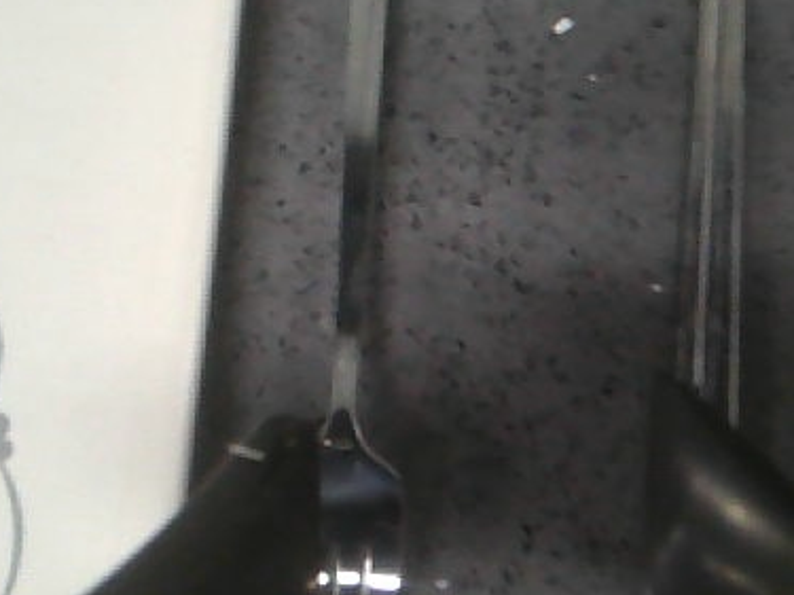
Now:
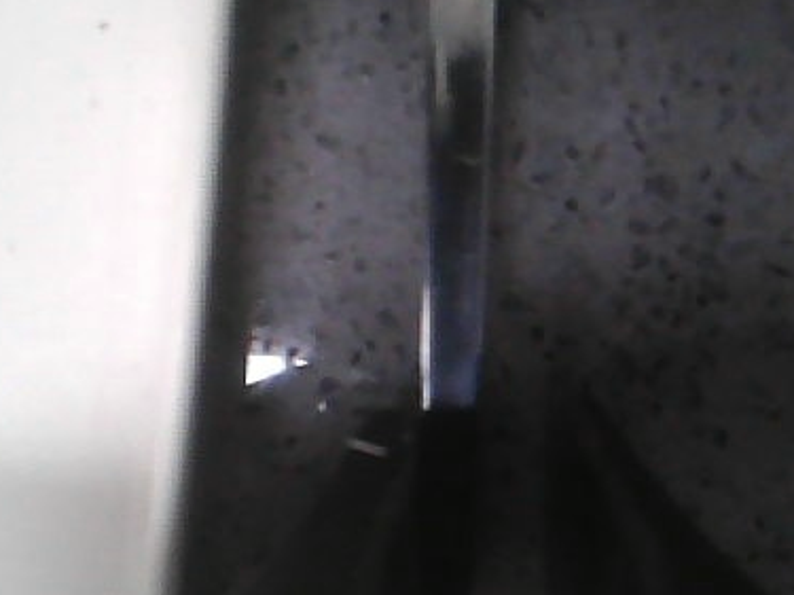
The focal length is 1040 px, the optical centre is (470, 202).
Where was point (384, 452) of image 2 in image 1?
on the gripper
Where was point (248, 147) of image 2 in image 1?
[258, 22]
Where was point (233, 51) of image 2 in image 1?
out of view
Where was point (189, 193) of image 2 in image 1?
[222, 46]
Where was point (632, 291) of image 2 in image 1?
[491, 107]
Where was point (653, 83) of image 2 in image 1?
out of view
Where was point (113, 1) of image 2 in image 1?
out of view
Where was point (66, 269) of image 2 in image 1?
[147, 92]
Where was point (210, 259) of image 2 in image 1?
[234, 87]
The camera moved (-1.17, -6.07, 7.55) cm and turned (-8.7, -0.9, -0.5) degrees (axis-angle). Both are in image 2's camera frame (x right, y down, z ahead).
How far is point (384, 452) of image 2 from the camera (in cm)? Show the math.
Match in image 1: it moves with the camera, so can't triangulate
Estimated depth ≈ 10.3 cm
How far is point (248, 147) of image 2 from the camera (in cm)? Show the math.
Match in image 1: (258, 22)
Lens distortion: small
Without the rotation = (258, 22) rotated by (8.7, 0.9, 0.5) degrees = (269, -147)
Shift in y = -147 − 147 = -294 px
Pixels from centre = -147 − 202 = -349 px
Depth = (focal length × move down − pixels from centre × move ahead) / shift = (1040 × (-6.07) − (-349) × 7.55) / (-294) = (-6312.8 − (-2634.95)) / (-294) = -3677.85 / (-294) = 12.5 cm
